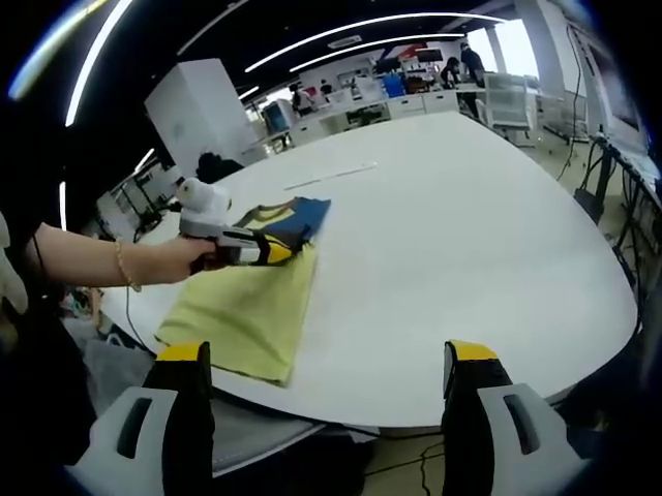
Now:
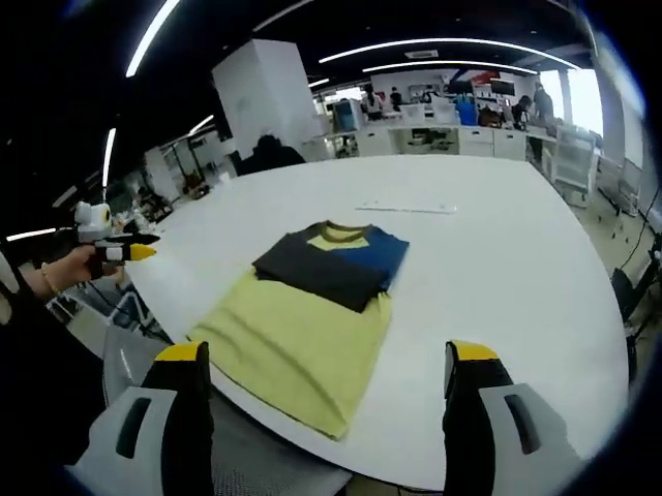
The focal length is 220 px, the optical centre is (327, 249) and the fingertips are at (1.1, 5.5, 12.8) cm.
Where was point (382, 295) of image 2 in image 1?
[305, 246]
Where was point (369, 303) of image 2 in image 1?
[296, 257]
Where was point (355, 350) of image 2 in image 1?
[288, 299]
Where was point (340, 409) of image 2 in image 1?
[281, 354]
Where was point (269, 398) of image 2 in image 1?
[222, 363]
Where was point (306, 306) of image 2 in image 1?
[247, 277]
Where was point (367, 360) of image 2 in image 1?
[299, 304]
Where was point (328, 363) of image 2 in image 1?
[266, 316]
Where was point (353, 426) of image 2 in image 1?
[296, 367]
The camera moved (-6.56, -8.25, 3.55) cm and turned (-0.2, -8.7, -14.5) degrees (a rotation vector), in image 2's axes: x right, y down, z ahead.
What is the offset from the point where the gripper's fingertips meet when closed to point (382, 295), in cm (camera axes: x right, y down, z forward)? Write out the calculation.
In image 1: (305, 246)
Lens distortion: small
Corrected for the turn = (305, 246) rotated by (0.2, 8.7, 14.5) degrees = (340, 244)
Parallax in y = 244 − 295 = -51 px
Pixels from centre = 244 − 249 = -5 px
Depth = (focal length × move down − pixels from centre × move ahead) ÷ parallax = (220 × (-8.25) − (-5) × 3.55) ÷ (-51) = (-1815 − (-17.75)) ÷ (-51) = -1797.25 ÷ (-51) = 35.2 cm
Right of the camera ≈ 9.2 cm
Down from the camera ≈ 7.7 cm
From the fingertips = (right, down, depth) − fingertips = (9.2, 7.7, 35.2) − (1.1, 5.5, 12.8) = (8.1, 2.2, 22.4) cm
Would closing now pinch that exact spot? no
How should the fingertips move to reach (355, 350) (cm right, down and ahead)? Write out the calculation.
In image 1: (288, 299)
Lens distortion: too large to triangulate
Estimated depth ≈ 28.4 cm
Right of the camera ≈ 4.0 cm
Down from the camera ≈ 14.3 cm
From the fingertips = (right, down, depth) − fingertips = (4.0, 14.3, 28.4) − (1.1, 5.5, 12.8) = (2.9, 8.8, 15.6) cm
Would closing now pinch that exact spot? no
